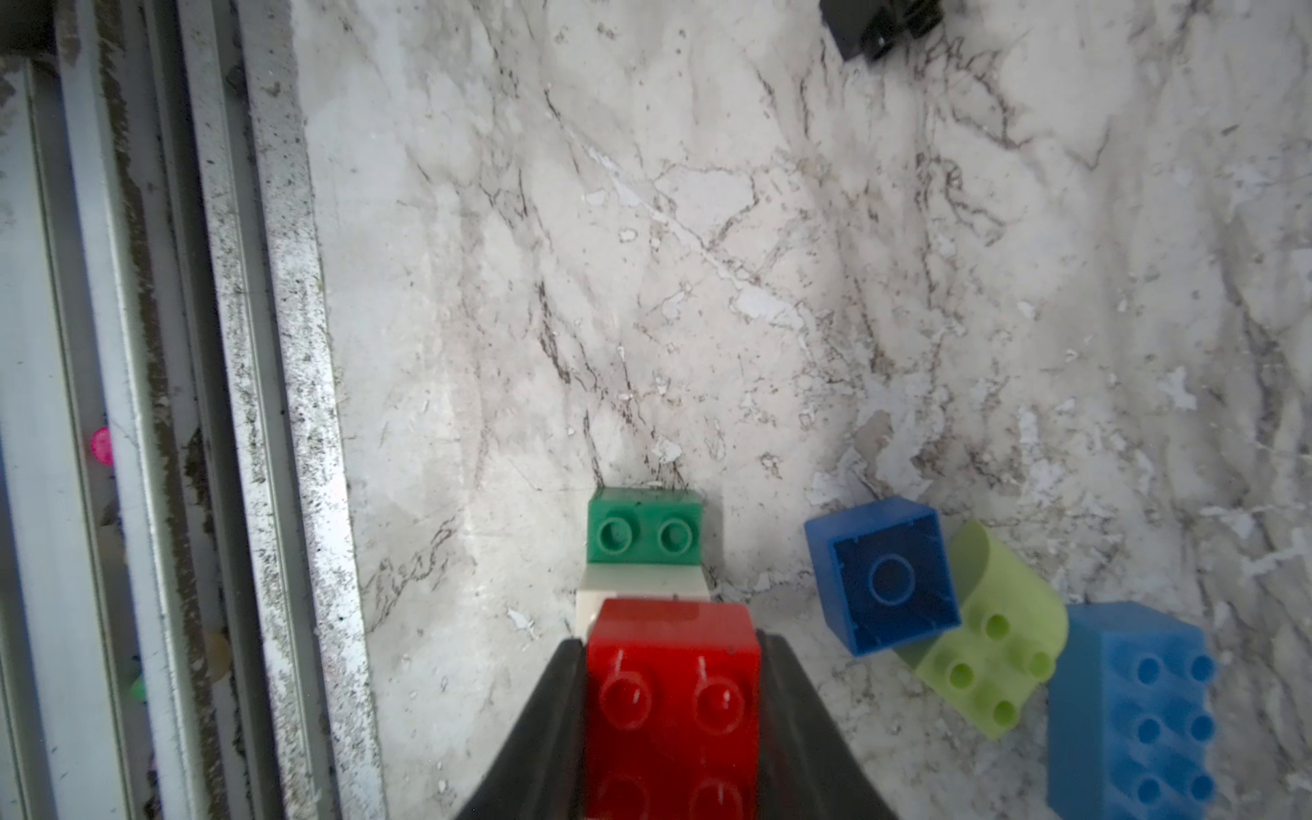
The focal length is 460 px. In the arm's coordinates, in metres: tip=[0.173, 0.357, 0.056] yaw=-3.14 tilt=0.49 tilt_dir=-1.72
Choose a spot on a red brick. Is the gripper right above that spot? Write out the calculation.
Red brick: pixel (672, 717)
Spot straight below the gripper: (662, 669)
Error right in the picture ≈ 0.001 m
Error up in the picture ≈ 0.002 m
Picture right, in the arm's axes = (cos(yaw), sin(yaw)) = (cos(-3.14), sin(-3.14)) = (-1.000, -0.002)
Picture up, in the arm's axes = (-sin(yaw), cos(yaw)) = (0.002, -1.000)
Move = error right × picture right + error up × picture up = 0.001 × (-1.000, -0.002) + 0.002 × (0.002, -1.000) = (-0.001, -0.002) m
Goal = tip + move = (0.173, 0.357) + (-0.001, -0.002) = (0.172, 0.355) m
Distance to move = √((-0.001)² + (-0.002)²) = 0.002 m
Lined up (within 0.02 m)? 0.002 < 0.02, so yes
